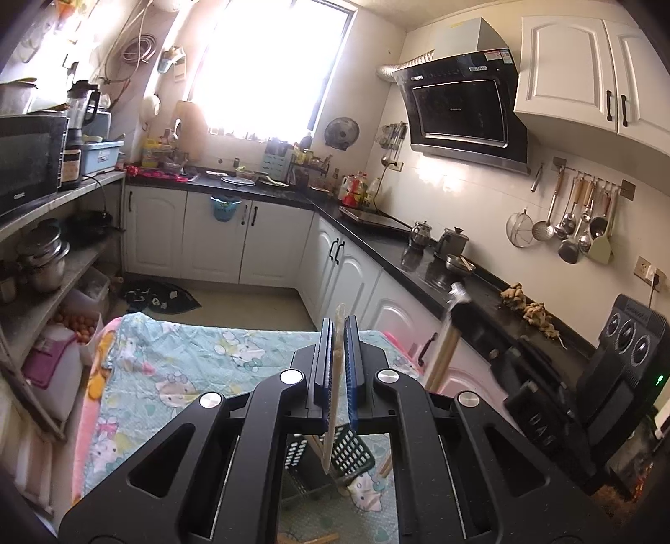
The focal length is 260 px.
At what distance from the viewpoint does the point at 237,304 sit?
5.248 ft

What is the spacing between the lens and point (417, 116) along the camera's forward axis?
1.404 m

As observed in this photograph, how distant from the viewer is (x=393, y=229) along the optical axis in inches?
53.45

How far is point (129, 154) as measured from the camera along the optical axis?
1.202 metres

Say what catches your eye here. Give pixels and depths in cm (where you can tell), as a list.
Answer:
- pale wooden chopstick [333, 402]
- dark green perforated basket [353, 456]: 29.5 cm
- cloth-covered table [188, 356]: 46.5 cm
- wall rail [592, 175]
- black L-shaped counter [418, 268]: 95.1 cm

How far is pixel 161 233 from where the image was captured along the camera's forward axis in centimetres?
132.7

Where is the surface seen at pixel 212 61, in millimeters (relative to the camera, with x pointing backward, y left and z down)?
(-1411, 979, -1651)

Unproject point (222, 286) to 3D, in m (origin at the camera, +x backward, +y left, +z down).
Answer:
(-1.676, 0.773, 0.135)

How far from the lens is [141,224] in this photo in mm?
1246

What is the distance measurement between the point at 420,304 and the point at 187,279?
1.477 m

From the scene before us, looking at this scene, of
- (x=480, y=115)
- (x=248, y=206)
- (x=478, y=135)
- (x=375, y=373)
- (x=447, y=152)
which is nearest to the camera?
(x=375, y=373)

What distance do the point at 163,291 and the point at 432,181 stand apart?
187.4 centimetres

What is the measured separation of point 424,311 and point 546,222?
71.2 cm

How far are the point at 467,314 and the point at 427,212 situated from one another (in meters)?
1.524

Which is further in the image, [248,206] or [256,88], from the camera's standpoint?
[256,88]

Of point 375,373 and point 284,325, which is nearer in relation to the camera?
point 375,373

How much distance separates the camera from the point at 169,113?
4.596ft

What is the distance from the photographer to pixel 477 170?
3.889ft
